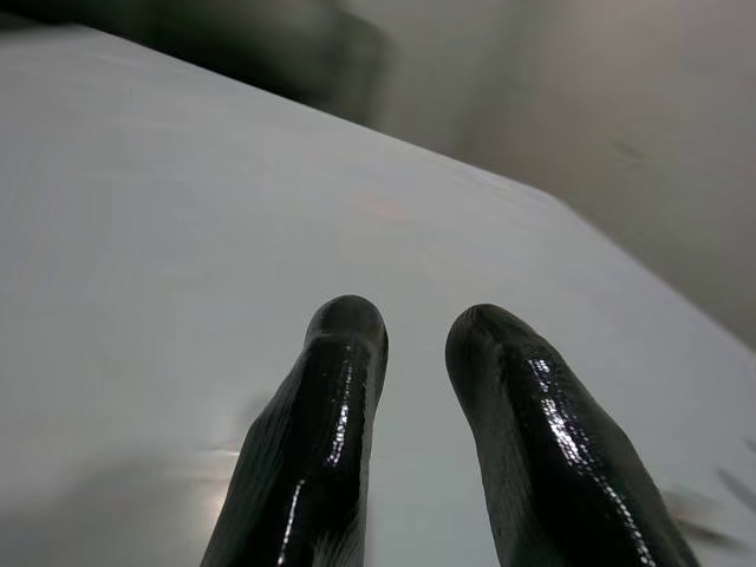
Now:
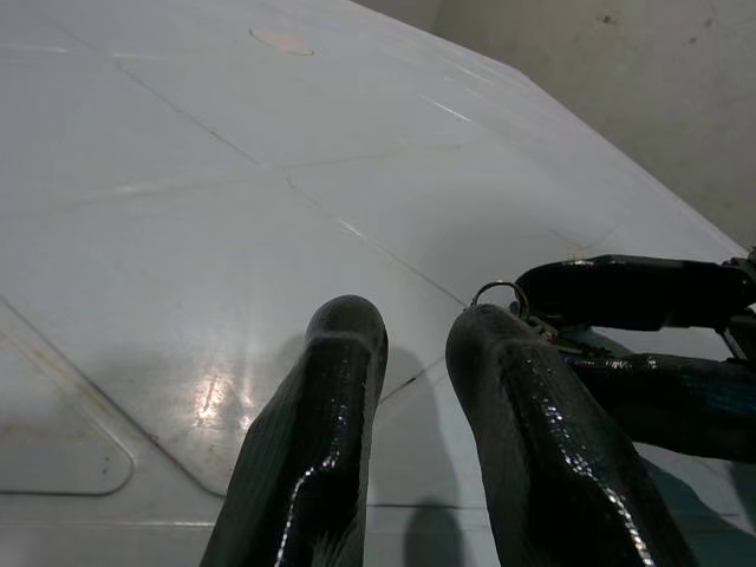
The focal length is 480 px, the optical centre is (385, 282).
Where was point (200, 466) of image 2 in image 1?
out of view
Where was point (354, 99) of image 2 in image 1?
[454, 281]
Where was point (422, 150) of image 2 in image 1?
hidden
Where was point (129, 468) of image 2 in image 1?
out of view
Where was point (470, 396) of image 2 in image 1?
on the gripper
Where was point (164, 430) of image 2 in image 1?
out of view
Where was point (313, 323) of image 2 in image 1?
on the gripper
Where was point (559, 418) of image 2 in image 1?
on the gripper
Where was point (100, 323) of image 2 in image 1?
out of view
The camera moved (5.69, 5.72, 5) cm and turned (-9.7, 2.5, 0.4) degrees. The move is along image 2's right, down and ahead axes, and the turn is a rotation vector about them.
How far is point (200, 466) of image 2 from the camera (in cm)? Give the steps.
Match in image 1: out of view, so can't triangulate
Estimated depth ≈ 9.4 cm
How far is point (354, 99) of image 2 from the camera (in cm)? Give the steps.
Match in image 1: (454, 281)
Lens distortion: small
Corrected for the turn = (454, 281) rotated by (9.7, -2.5, -0.4) degrees = (433, 199)
Shift in y = 199 − 99 = 100 px
Pixels from centre = 199 − 282 = -83 px
Depth = (focal length × move down − pixels from centre × move ahead) ÷ shift = (480 × 5.72 − (-83) × 5) ÷ 100 = (2745.6 − (-415)) ÷ 100 = 3160.6 ÷ 100 = 31.6 cm
